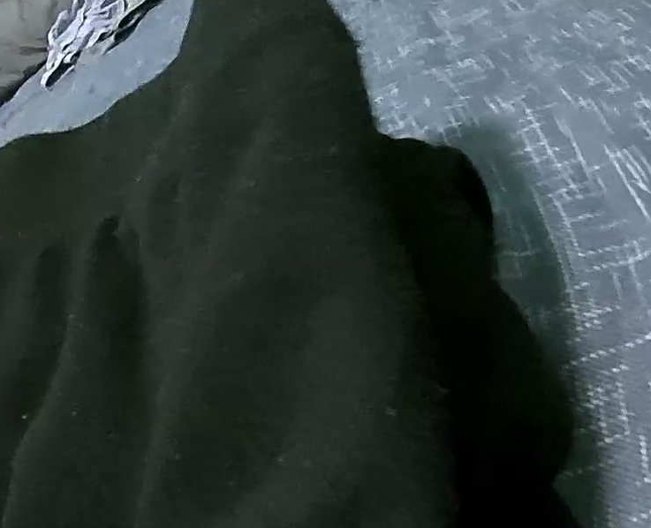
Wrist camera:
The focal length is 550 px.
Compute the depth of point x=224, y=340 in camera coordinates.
roughly 8.1 cm
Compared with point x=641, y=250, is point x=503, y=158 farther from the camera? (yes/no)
yes
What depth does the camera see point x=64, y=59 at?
roughly 64.9 cm
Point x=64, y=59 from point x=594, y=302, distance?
roughly 73.3 cm
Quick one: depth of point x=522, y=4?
roughly 22.1 cm
